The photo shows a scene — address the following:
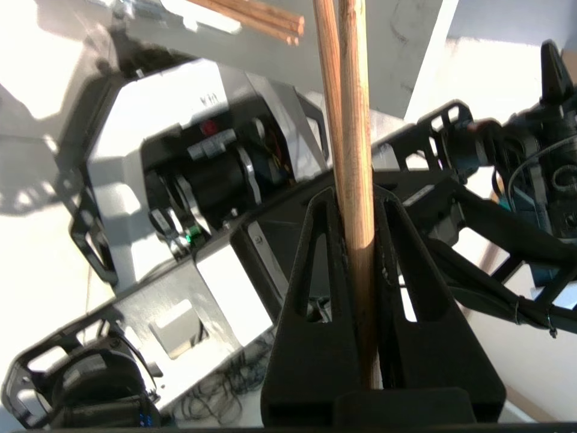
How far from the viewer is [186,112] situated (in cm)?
74.5

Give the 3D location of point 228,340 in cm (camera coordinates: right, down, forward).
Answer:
(-7.7, 16.1, 51.4)

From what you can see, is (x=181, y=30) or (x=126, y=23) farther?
(x=126, y=23)

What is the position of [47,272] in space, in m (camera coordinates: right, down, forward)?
(-0.556, 0.130, 0.945)

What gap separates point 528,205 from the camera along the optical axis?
57.1cm

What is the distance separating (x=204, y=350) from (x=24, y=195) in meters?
0.609

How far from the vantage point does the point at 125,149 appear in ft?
2.256

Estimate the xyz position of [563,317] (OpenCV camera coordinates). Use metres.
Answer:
(0.197, 0.072, 0.261)

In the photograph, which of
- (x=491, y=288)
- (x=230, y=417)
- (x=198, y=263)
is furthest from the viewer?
(x=230, y=417)

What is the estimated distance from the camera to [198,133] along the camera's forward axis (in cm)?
74.7

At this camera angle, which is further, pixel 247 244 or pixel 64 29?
pixel 64 29

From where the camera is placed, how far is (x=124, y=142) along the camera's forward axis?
0.682 m

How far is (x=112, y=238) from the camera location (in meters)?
0.748

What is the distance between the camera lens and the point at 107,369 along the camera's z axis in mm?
400

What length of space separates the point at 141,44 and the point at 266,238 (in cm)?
57.2

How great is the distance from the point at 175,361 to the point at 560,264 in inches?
17.06

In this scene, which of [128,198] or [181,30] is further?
[128,198]

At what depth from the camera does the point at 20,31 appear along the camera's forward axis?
774 mm

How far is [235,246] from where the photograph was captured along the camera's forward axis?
519 mm

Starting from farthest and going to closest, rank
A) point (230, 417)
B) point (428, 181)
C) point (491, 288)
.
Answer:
point (230, 417)
point (428, 181)
point (491, 288)

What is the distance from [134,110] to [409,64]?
54.3 centimetres

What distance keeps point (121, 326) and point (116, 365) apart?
2.30 inches

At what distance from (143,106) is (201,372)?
0.451m
